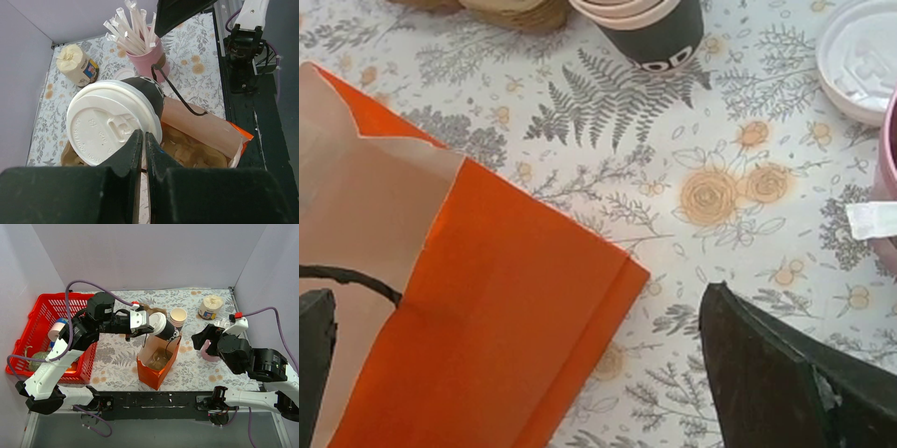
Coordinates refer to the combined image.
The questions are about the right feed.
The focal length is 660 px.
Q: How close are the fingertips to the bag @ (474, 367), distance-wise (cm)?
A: 19.2 cm
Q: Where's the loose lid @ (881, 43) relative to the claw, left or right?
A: right
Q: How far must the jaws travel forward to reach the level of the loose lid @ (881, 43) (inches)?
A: 11.4 in
